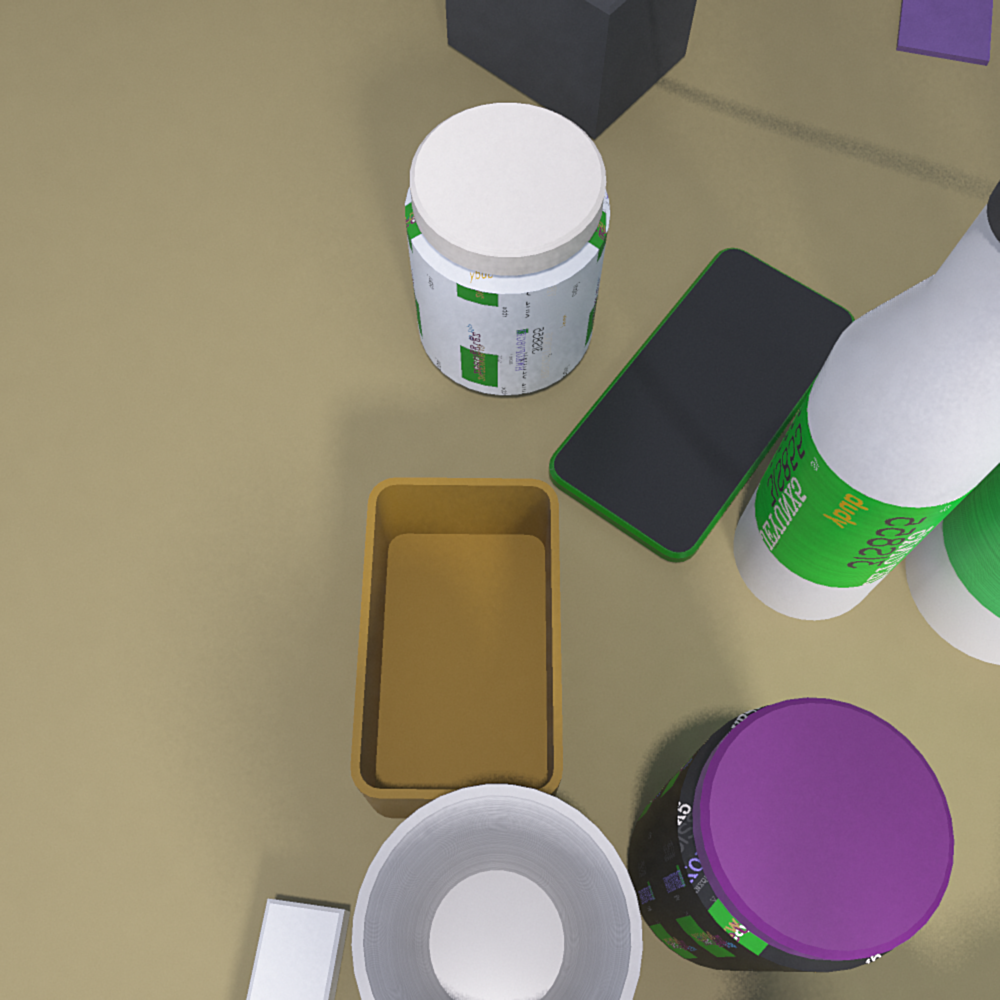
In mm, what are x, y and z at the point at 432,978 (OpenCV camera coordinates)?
(-23, 165, 359)

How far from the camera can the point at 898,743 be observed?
267 mm

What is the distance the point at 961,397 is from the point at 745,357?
19.2 cm

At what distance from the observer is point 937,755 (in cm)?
40.5

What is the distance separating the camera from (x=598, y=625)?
42.6cm

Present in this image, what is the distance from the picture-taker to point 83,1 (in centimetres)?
57.1

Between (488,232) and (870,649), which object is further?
(870,649)

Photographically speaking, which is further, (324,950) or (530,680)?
(530,680)

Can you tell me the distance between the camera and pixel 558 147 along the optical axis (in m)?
0.40

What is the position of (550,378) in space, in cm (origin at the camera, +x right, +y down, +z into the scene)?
(2.2, -5.4, 46.0)

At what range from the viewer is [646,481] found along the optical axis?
444mm

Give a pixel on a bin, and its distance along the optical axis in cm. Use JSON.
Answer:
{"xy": [458, 641], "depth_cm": 42.0}

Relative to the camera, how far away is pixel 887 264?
50.0 cm

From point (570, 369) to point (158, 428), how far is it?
0.18 meters

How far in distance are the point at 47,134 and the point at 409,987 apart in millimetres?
447

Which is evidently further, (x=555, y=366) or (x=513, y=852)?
(x=555, y=366)

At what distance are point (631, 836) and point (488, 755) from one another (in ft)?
0.20

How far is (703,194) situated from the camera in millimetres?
517
